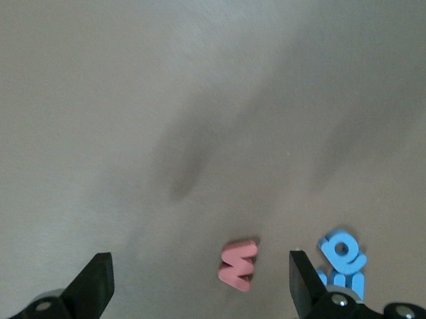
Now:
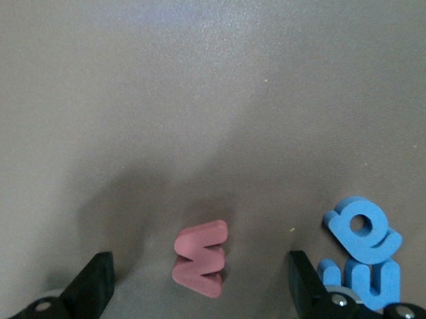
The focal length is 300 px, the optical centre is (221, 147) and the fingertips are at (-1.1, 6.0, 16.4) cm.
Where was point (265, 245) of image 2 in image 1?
[280, 258]
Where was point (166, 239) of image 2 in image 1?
[215, 251]
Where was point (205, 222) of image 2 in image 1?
[242, 242]
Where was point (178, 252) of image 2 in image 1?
[223, 260]
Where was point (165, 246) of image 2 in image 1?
[214, 255]
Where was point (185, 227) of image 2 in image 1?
[229, 244]
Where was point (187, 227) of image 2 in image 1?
[230, 244]
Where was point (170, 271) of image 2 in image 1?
[217, 272]
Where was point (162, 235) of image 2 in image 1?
[213, 248]
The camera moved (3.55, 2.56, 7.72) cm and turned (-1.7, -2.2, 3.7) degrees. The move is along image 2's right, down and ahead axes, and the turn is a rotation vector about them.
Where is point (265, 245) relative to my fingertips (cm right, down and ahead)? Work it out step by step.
In image 1: (280, 258)
Lens distortion: small
With the camera's turn undone = (280, 258) rotated by (1.7, 2.2, -3.7) degrees = (298, 245)
Shift in x = 298 − 265 = 33 px
Pixels from centre = 298 − 221 = 77 px
Depth = (focal length × move right − pixels from centre × move ahead) ÷ shift = (300 × 3.55 − 77 × 7.72) ÷ 33 = (1065 − 594.44) ÷ 33 = 470.56 ÷ 33 = 14.3 cm
Right of the camera = (x − centre x) × depth ÷ focal length = (265 − 221) × 14.3 ÷ 300 = 2.1 cm
Down from the camera = (y − centre y) × depth ÷ focal length = (245 − 147) × 14.3 ÷ 300 = 4.7 cm
From the fingertips = (right, down, depth) − fingertips = (2.1, 4.7, 14.3) − (-1.1, 6.0, 16.4) = (3.2, -1.3, -2.1) cm
If I closed now, would that point be between the fingertips? maybe
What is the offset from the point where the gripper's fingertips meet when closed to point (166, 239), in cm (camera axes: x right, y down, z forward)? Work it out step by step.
In image 1: (215, 251)
Lens distortion: small
With the camera's turn undone = (215, 251) rotated by (1.7, 2.2, -3.7) degrees = (233, 241)
Shift in x = 233 − 166 = 67 px
Pixels from centre = 233 − 221 = 12 px
Depth = (focal length × move right − pixels from centre × move ahead) ÷ shift = (300 × 3.55 − 12 × 7.72) ÷ 67 = (1065 − 92.64) ÷ 67 = 972.36 ÷ 67 = 14.5 cm
Right of the camera = (x − centre x) × depth ÷ focal length = (166 − 221) × 14.5 ÷ 300 = -2.7 cm
Down from the camera = (y − centre y) × depth ÷ focal length = (239 − 147) × 14.5 ÷ 300 = 4.4 cm
From the fingertips = (right, down, depth) − fingertips = (-2.7, 4.4, 14.5) − (-1.1, 6.0, 16.4) = (-1.6, -1.6, -1.9) cm
If I closed now, would that point be between the fingertips? maybe
